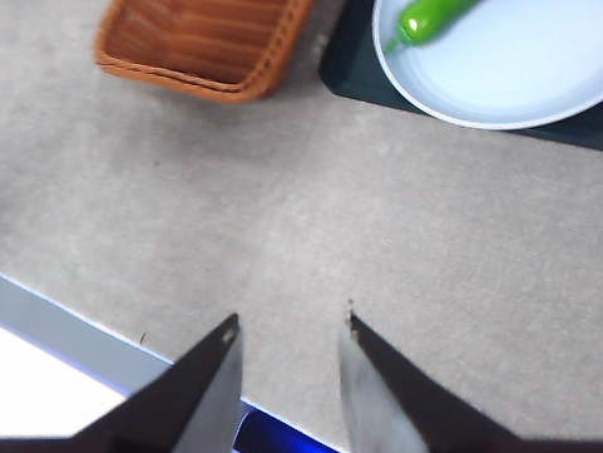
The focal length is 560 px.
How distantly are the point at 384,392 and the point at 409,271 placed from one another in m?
0.315

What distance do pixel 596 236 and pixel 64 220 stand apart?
458 millimetres

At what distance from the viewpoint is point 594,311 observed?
35.1 cm

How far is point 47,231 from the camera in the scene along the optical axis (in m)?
0.555

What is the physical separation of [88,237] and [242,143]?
0.176 metres

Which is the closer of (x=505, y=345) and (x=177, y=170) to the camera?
(x=505, y=345)

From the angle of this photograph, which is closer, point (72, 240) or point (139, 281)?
point (139, 281)

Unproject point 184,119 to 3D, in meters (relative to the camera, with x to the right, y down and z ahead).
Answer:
(-0.109, -0.100, 0.524)

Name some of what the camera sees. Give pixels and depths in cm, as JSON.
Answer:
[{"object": "plate", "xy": [557, 58], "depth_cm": 39.5}]

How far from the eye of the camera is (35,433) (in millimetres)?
506

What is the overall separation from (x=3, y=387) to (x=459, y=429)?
0.558m

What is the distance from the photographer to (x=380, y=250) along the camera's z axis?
1.363ft

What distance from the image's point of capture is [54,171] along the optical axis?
0.574 m

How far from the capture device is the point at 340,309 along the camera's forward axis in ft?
1.363

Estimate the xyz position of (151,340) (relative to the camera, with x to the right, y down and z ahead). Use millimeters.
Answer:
(-126, 96, 473)

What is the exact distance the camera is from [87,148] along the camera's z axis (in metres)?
0.564

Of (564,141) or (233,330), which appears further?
(564,141)

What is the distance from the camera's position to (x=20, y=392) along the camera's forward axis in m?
0.525
